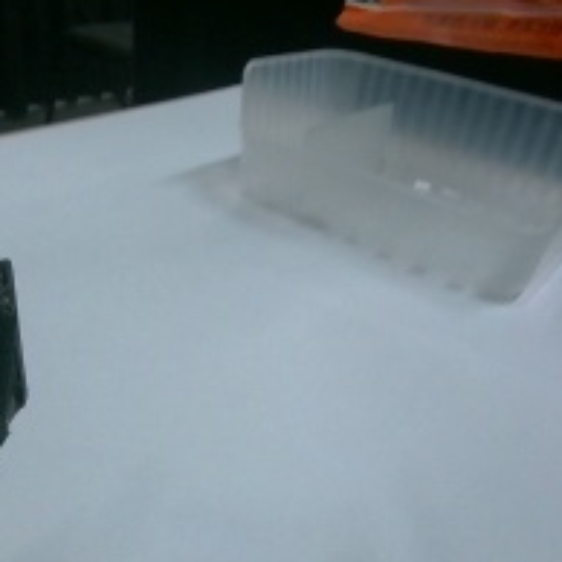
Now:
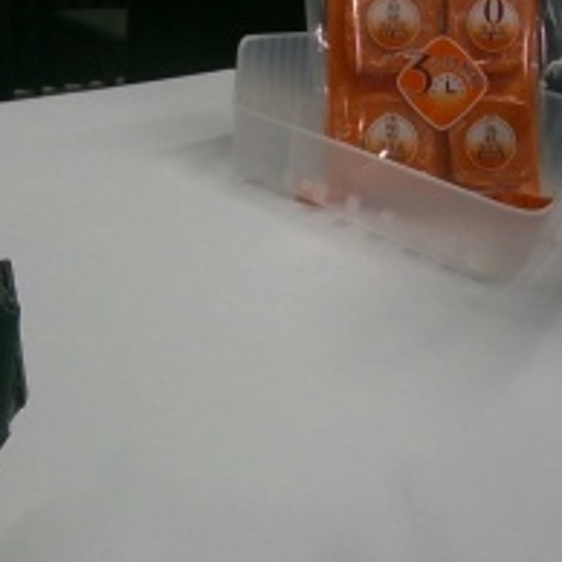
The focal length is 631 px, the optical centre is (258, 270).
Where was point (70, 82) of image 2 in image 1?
[82, 95]
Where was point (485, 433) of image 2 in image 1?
[492, 452]
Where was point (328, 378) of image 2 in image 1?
[338, 402]
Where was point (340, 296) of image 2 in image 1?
[348, 318]
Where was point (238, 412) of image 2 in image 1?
[251, 441]
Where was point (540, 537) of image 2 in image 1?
[547, 557]
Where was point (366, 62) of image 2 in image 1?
moved
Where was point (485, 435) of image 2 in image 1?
[492, 455]
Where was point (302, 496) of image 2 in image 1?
[313, 523]
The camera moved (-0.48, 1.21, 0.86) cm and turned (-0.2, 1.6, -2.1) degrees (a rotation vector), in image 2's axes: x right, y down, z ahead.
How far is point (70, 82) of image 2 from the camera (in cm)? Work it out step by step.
Match in image 1: (82, 95)
Lens distortion: small
Without the rotation = (82, 95) rotated by (0.2, -1.6, 2.1) degrees = (69, 84)
Disparity in y = 84 - 82 = 2 px, too small to triangulate
Estimated depth: about 263.6 cm
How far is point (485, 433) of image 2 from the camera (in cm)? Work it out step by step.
Match in image 1: (492, 452)
Lens distortion: small
Without the rotation = (492, 452) rotated by (0.2, -1.6, 2.1) degrees = (465, 456)
Disparity in y = 456 - 433 = 23 px
Pixels from centre = 456 - 270 = 186 px
Depth = (focal length * move down - pixels from centre * move ahead) / disparity = (631 * 1.21 - 186 * 0.86) / 23 = (763.51 - 159.96) / 23 = 603.55 / 23 = 26.2 cm
